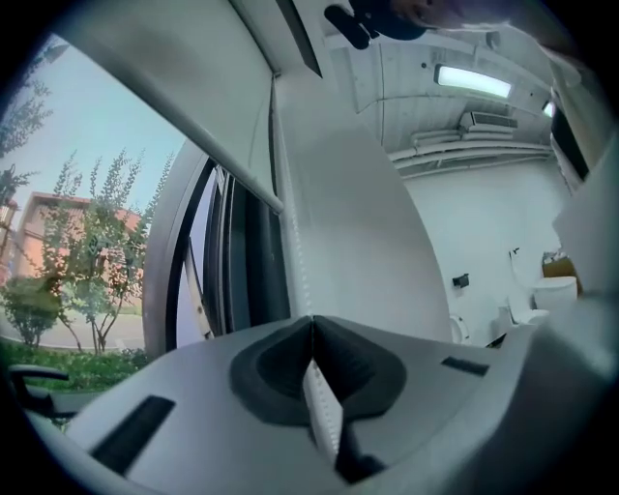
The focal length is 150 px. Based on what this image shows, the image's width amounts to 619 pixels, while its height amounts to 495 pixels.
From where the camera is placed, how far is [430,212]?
155.0 centimetres

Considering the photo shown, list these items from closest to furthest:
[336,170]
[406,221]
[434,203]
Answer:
[406,221] < [336,170] < [434,203]

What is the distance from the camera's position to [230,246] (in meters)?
0.18

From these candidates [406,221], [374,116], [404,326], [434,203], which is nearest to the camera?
[404,326]

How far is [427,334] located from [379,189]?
225 millimetres

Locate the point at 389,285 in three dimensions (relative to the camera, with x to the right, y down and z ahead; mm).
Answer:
(107, 53, 179)

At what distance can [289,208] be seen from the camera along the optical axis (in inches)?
10.35

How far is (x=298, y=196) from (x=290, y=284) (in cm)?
15.8

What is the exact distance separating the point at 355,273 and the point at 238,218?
190 millimetres

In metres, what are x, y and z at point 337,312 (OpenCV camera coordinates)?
(0.038, 0.094, 0.193)

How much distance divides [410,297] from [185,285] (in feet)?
1.27

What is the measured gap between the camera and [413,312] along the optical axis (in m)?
0.16

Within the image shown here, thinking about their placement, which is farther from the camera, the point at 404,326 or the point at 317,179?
the point at 317,179

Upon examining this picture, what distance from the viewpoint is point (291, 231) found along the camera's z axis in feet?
0.82

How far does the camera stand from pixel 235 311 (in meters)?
0.16

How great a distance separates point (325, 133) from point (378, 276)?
0.32 meters

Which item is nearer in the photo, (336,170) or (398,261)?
(398,261)

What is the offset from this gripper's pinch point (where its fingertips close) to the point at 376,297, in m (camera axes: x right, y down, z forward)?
(0.082, 0.016, 0.071)

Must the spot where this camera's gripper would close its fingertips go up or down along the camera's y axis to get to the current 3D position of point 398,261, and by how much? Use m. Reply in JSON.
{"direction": "up", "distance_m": 0.033}

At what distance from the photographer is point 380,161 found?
0.737 feet

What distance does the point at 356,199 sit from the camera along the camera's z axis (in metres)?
0.22

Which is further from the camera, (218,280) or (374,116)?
(374,116)

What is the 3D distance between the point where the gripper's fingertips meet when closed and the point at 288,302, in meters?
0.12

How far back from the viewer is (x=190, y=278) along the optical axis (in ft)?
0.72

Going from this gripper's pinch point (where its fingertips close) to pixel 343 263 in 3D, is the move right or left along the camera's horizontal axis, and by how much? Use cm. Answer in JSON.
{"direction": "right", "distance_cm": 4.1}

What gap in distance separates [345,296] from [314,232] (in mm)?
109

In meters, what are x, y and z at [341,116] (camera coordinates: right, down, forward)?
(0.079, -0.322, 0.286)
